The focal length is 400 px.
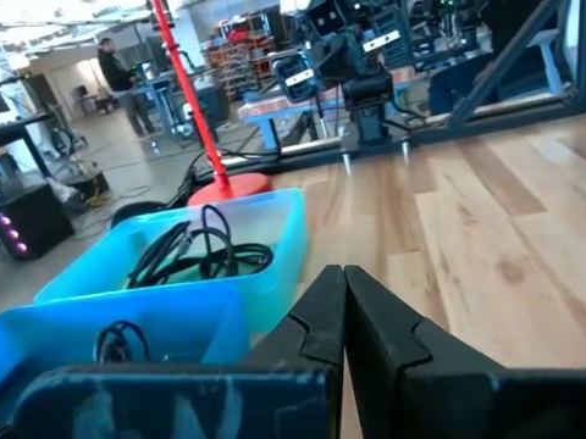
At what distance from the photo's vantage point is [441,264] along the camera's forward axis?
386 millimetres

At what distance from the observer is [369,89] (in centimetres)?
66.7

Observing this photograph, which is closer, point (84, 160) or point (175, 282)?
point (175, 282)

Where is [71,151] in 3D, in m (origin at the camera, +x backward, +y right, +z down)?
(-4.701, -2.581, -0.789)

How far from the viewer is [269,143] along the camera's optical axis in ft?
6.024

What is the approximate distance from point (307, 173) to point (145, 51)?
17.232 ft

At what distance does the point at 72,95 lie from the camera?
4894mm

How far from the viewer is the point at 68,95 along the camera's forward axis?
4873 millimetres

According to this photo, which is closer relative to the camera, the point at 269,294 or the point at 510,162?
the point at 269,294

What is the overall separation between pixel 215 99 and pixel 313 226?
5.136 meters

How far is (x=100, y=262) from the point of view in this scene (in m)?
0.492

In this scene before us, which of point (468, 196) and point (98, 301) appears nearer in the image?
point (98, 301)

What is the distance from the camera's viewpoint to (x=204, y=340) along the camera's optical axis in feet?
1.162

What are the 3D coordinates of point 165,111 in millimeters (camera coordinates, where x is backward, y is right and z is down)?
(-5449, -1728, -1466)

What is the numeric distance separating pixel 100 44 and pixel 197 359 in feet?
18.248

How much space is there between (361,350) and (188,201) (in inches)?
25.51

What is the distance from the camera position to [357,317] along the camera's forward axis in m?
0.083
